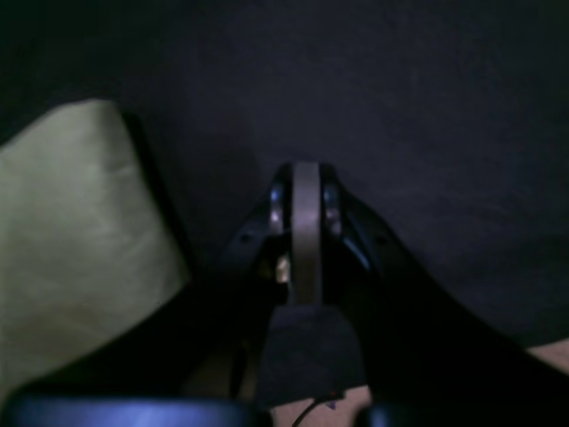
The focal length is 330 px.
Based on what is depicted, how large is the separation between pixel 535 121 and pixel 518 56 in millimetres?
40

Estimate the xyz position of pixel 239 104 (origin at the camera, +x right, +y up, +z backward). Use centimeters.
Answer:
(-2.8, 7.1, -21.4)

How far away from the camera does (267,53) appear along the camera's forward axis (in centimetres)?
20.8

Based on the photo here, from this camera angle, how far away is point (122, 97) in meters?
0.23

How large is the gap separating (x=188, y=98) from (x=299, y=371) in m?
0.20

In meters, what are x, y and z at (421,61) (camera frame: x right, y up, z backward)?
(0.084, 0.093, -0.192)

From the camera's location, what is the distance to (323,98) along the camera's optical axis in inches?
8.03

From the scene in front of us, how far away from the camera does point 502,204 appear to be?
0.627ft

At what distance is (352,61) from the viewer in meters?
0.20

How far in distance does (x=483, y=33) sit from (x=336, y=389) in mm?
248

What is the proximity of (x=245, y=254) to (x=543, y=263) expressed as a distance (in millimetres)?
207

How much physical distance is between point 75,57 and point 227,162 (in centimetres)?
12.6

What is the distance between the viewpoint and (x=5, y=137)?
0.24 meters

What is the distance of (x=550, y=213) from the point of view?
0.19 metres

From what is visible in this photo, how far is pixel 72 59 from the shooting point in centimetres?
23.1

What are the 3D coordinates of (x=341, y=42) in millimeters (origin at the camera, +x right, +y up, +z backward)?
(36, 106, -200)

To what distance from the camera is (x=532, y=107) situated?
0.18 m

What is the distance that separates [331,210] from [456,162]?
0.14 metres
